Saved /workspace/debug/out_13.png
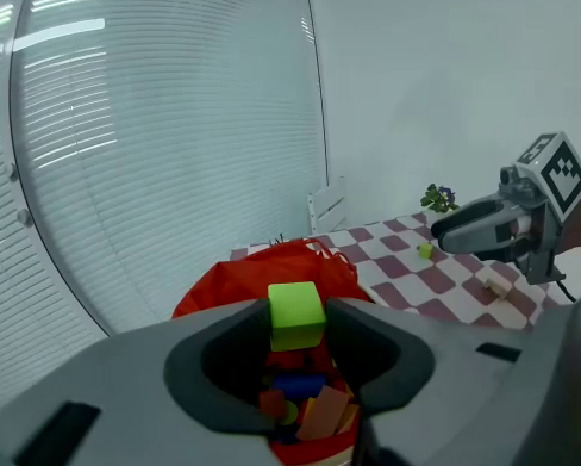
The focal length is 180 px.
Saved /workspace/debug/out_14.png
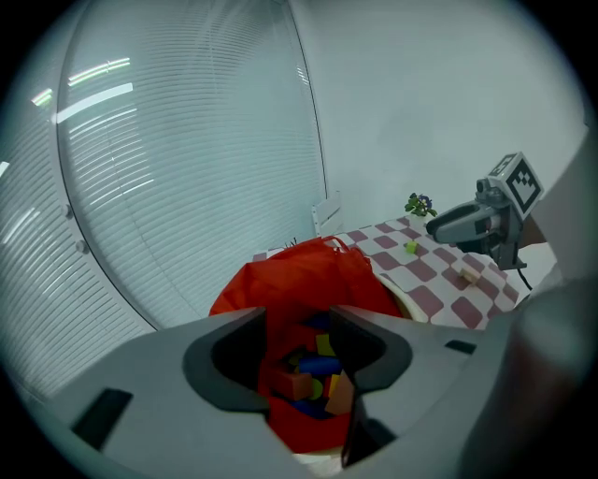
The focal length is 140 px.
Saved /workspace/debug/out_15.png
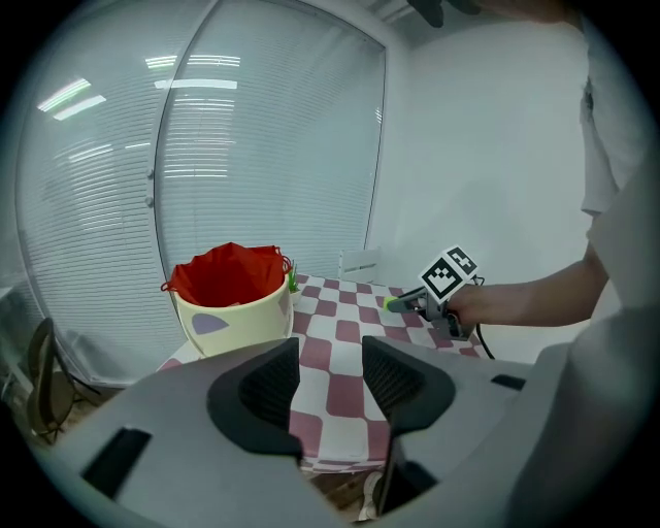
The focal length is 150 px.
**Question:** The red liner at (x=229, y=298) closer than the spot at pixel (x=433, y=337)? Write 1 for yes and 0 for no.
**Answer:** 1

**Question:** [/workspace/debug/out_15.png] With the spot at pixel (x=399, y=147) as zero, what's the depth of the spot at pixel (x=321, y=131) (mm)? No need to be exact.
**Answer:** -239 millimetres

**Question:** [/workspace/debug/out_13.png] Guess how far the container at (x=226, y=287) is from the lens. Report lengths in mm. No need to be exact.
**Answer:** 167 millimetres

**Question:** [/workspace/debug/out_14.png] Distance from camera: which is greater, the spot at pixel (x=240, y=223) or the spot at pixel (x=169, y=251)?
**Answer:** The spot at pixel (x=240, y=223)

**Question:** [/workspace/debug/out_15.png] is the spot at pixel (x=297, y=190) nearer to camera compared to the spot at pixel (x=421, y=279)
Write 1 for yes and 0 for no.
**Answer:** 0

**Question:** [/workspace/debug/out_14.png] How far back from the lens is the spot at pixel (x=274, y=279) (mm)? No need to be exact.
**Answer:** 145 millimetres

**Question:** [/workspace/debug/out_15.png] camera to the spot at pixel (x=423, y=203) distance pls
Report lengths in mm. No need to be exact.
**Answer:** 890 millimetres

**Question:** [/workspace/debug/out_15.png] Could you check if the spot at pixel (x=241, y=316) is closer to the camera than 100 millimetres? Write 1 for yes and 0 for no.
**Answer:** 0

